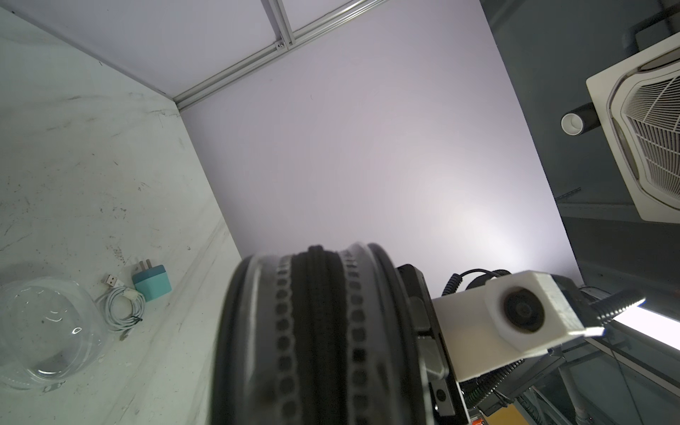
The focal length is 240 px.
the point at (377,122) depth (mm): 741
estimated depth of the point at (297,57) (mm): 741
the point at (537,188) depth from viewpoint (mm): 727
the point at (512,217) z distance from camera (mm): 738
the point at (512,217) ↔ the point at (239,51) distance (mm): 942
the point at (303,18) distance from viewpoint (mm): 675
